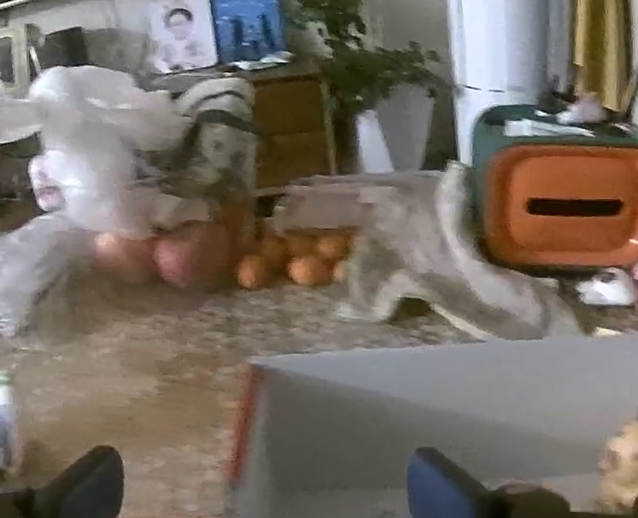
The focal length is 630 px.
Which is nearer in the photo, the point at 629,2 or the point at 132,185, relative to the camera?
the point at 132,185

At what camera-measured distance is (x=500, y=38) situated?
159.1 centimetres

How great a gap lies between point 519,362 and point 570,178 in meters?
0.281

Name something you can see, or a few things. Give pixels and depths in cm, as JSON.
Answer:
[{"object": "crumpled cloth", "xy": [420, 257], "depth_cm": 62.6}, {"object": "orange-and-green holder", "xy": [574, 197], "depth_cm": 56.7}]

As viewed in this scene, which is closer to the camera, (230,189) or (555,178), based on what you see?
(555,178)

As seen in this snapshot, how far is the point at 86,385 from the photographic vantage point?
1.724ft

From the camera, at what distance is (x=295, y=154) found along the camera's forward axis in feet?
5.740

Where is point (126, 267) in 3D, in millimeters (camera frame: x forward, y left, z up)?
(654, 203, -8)

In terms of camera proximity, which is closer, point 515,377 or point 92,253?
point 515,377

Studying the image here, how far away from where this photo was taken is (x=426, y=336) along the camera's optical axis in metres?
0.549

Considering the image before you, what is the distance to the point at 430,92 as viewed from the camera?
1.699 metres

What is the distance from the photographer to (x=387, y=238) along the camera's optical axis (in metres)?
0.638

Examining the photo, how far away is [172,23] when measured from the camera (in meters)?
1.888

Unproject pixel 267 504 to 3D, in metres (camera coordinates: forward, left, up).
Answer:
(0.354, 0.029, -0.144)

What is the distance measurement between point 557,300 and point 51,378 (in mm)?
466

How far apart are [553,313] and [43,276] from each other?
0.491 meters

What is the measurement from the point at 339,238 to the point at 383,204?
0.060 metres

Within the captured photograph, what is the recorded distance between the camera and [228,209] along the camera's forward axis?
0.652 metres
